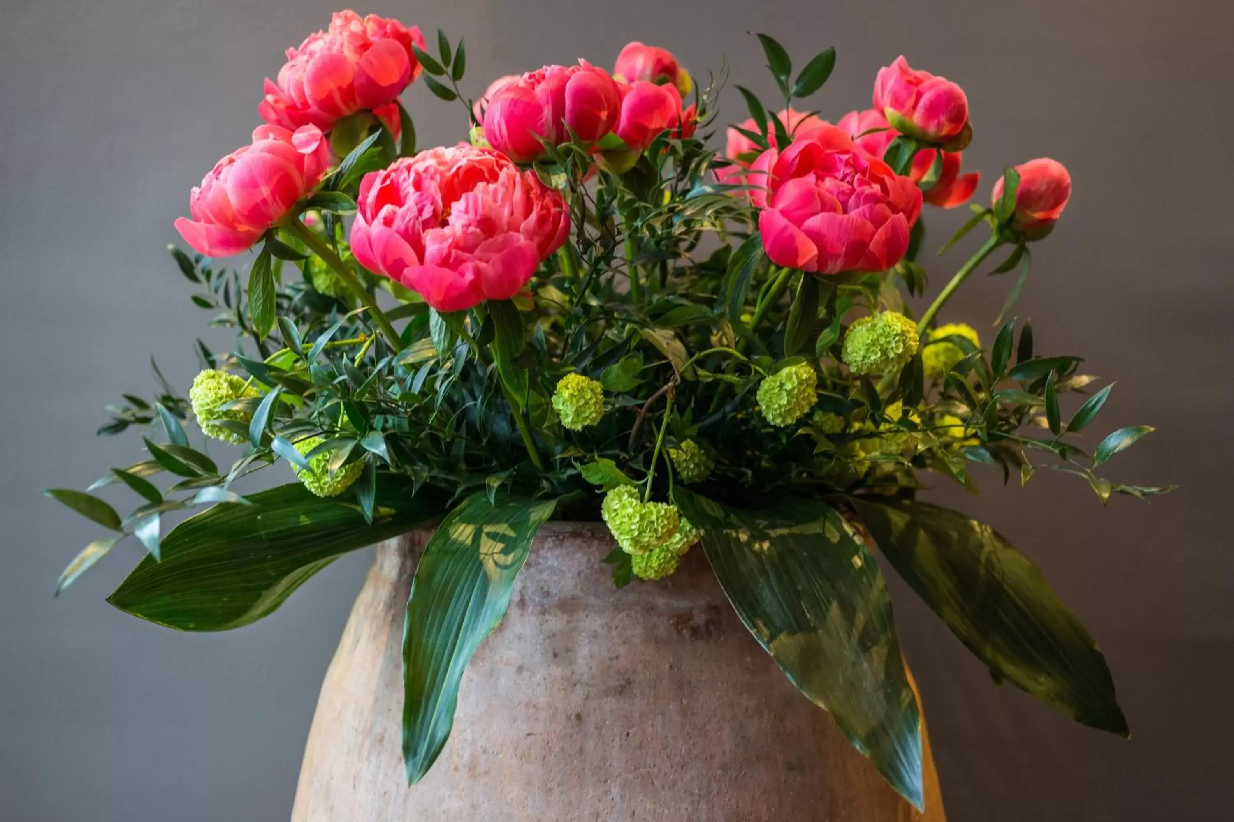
**closer one? the green leaf located at (260, 552) / the coral peony bloom located at (458, 225)**
the coral peony bloom

**Guess how far the leafy stem located at (346, 279) is from the lens. Roughly is fine.**
70 centimeters

**Work out how far the green viburnum flower located at (880, 343) is from the camera's viewpoint. Roughly is fine.**
70 centimeters

**Estimate depth: the flower arrangement located at (617, 365). Roughly is fine.**
68 centimeters

